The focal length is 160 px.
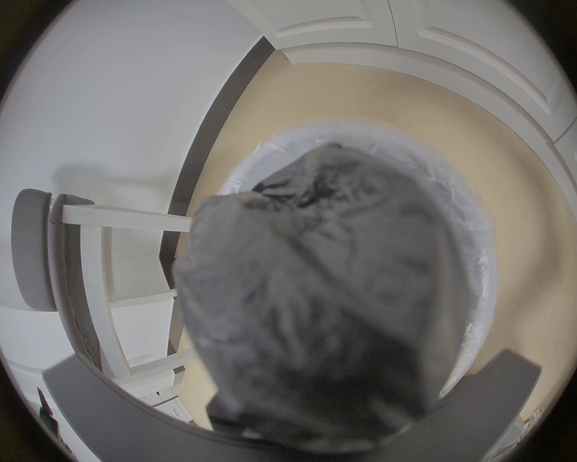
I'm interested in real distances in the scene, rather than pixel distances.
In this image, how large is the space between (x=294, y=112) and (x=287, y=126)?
2.09 inches

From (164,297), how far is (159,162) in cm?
56.1

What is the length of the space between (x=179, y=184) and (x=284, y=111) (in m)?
0.540

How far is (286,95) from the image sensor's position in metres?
0.405

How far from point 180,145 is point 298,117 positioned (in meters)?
0.492

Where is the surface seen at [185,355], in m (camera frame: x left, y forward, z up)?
(0.260, 0.283, -0.312)

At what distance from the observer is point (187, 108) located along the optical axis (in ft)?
1.422

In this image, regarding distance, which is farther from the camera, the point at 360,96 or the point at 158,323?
the point at 158,323

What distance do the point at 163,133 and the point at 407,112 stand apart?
0.772 metres

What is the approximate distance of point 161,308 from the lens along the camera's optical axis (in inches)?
21.09

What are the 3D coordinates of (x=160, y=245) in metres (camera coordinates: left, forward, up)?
(0.666, 0.673, -0.069)

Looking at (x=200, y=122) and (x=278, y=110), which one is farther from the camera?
(x=200, y=122)

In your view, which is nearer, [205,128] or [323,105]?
[323,105]

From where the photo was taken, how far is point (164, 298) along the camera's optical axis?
529 mm

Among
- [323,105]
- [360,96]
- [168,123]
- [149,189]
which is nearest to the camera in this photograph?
[360,96]

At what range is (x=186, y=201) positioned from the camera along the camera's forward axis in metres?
0.670

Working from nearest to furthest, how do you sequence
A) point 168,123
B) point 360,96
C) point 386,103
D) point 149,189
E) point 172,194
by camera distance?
point 386,103
point 360,96
point 168,123
point 149,189
point 172,194

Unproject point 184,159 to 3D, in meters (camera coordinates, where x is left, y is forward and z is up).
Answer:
(0.446, 0.557, 0.311)

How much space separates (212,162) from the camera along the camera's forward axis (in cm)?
59.8

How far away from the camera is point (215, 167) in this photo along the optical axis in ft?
1.903

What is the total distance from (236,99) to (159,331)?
3.967ft

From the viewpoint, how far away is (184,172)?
1.915 ft

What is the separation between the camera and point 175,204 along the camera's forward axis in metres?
0.630
